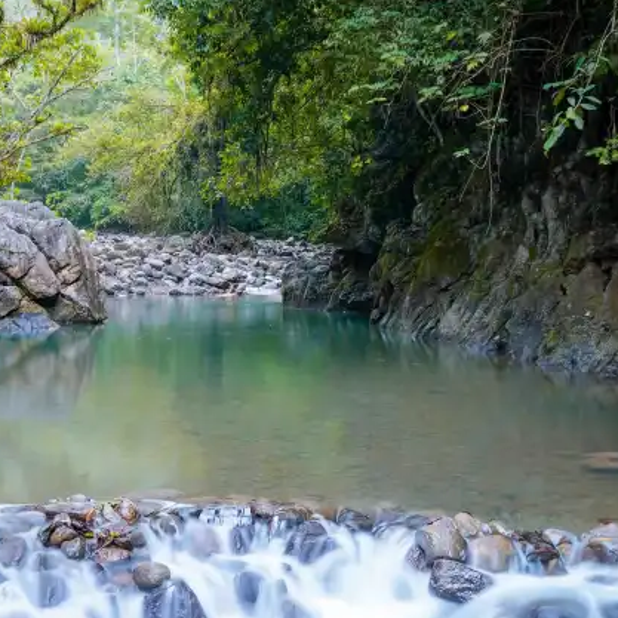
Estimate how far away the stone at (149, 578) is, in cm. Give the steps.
Endpoints: (132, 576), (171, 576)
True span ≈ 22.5 cm
Apparent span = 171 - 132 = 39 px
Focal length ≈ 900 px
Distance = focal length * true span / apparent span = 900 * 22.5 / 39 = 519.2 cm
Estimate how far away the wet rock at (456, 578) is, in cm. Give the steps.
Endpoints: (429, 581), (492, 581)
True span ≈ 36.6 cm
Apparent span = 492 - 429 = 63 px
Distance = focal length * true span / apparent span = 900 * 36.6 / 63 = 522.9 cm
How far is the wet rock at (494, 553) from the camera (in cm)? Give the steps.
Endpoints: (467, 550), (516, 550)
True span ≈ 29.5 cm
Apparent span = 516 - 467 = 49 px
Distance = focal length * true span / apparent span = 900 * 29.5 / 49 = 541.8 cm
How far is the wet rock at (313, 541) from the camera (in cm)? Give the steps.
Endpoints: (286, 553), (323, 525)
True span ≈ 29.0 cm
Apparent span = sqrt((323 - 286)^2 + (553 - 525)^2) = 46 px
Distance = focal length * true span / apparent span = 900 * 29.0 / 46 = 567.4 cm
